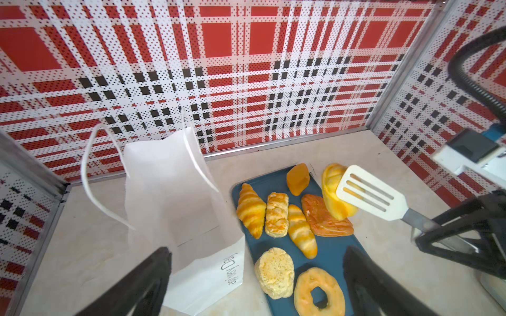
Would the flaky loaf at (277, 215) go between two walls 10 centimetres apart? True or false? True
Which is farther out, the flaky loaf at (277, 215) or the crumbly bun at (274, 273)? The flaky loaf is farther.
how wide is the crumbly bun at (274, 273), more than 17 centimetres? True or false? False
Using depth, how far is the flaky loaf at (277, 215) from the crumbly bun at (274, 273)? Looks like 12.1 centimetres.
